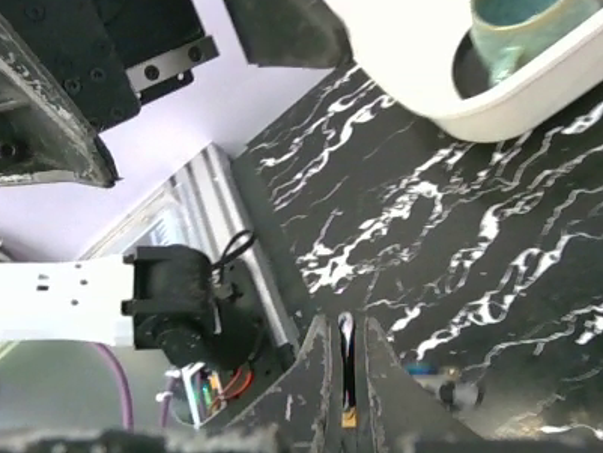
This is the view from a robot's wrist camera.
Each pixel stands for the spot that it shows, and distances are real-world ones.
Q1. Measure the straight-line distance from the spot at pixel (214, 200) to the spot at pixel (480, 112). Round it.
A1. 0.38 m

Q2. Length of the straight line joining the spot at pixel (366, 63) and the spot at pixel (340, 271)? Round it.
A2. 0.20 m

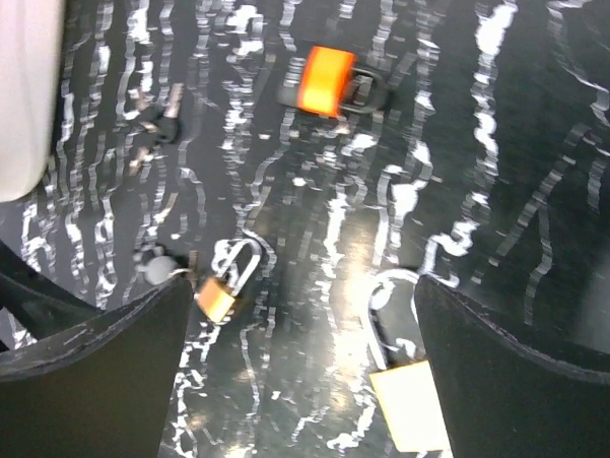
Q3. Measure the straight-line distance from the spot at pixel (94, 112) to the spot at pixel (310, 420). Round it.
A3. 0.37 m

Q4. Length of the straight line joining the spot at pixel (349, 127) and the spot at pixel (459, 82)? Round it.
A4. 0.07 m

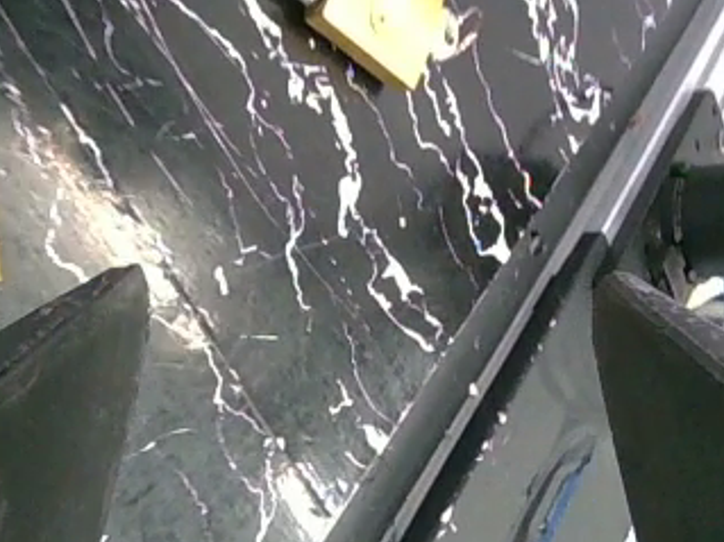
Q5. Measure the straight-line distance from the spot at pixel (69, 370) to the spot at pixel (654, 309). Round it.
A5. 0.08 m

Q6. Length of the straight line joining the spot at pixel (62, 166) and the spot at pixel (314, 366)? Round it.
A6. 0.11 m

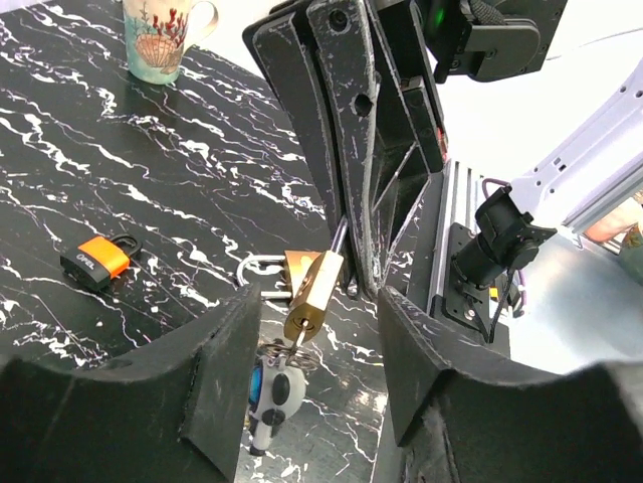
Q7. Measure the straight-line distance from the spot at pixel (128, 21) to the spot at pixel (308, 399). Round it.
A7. 0.55 m

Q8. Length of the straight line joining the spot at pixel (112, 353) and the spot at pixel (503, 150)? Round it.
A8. 0.76 m

